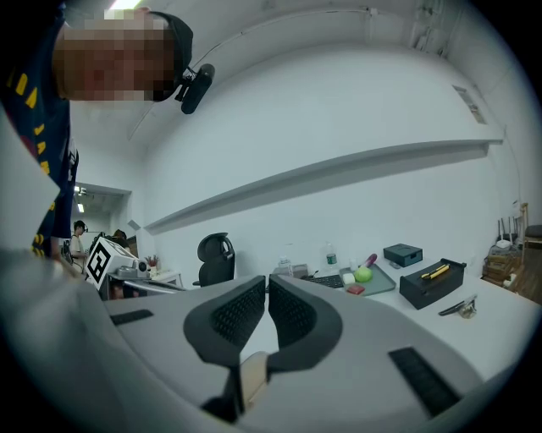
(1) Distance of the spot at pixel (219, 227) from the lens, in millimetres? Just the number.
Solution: 1211
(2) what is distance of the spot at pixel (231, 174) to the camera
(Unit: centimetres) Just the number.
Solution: 100.9
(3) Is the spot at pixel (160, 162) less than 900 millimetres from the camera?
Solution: no
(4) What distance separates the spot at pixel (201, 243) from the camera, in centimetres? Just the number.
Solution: 70.7
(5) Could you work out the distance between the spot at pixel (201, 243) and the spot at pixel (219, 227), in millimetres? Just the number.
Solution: 513
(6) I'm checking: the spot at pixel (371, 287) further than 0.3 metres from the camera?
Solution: yes
